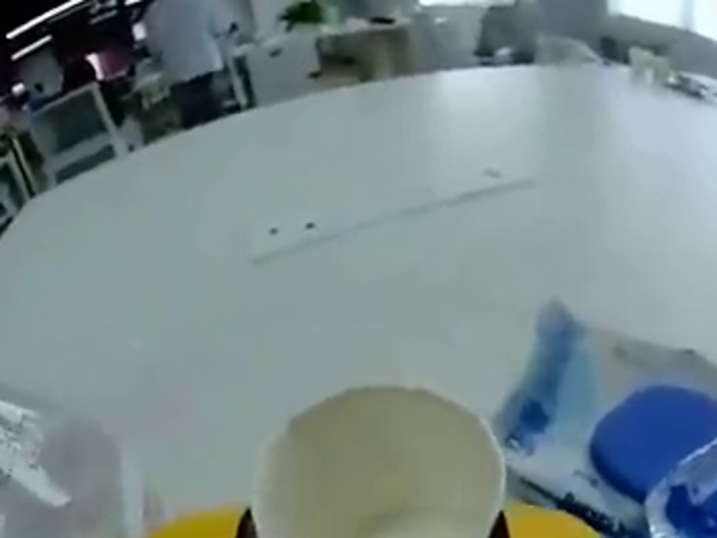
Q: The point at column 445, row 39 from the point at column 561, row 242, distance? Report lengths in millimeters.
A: About 2859 mm.
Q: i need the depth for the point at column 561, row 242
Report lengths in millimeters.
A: About 324 mm.
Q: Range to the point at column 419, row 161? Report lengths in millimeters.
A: About 487 mm.
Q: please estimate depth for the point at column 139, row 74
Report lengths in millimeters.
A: About 2960 mm.
